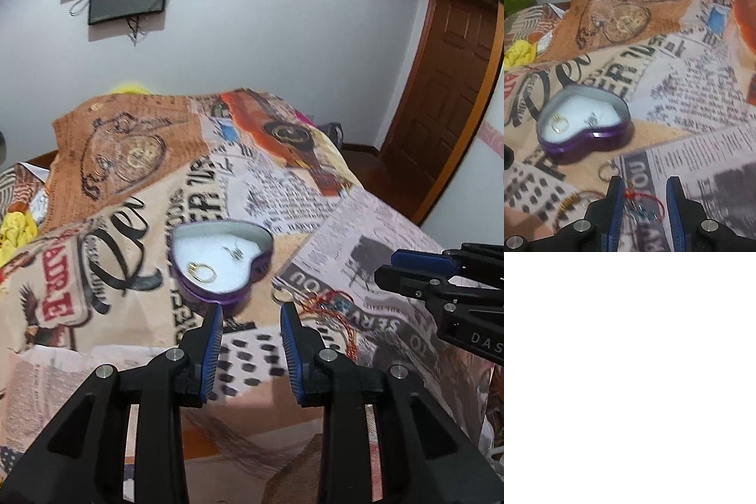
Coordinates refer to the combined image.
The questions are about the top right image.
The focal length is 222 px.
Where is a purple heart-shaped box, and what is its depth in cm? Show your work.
Position in the image: (592, 140)
Edges: (536, 134), (627, 106)
Span in the image = √((627 - 536)² + (134 - 106)²) = 95 px
Actual span ≈ 9.9 cm
Depth = focal length × actual span / span in the image = 222 × 9.9 / 95 = 23.1 cm
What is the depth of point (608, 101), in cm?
24.7
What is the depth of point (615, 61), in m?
0.317
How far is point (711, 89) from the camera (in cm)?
27.6
